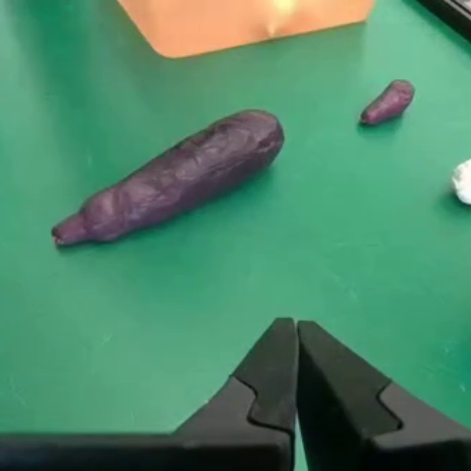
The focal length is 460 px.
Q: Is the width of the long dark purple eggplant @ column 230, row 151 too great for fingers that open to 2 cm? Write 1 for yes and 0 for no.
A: 1
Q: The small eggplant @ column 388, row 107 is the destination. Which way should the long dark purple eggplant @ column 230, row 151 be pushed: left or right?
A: right
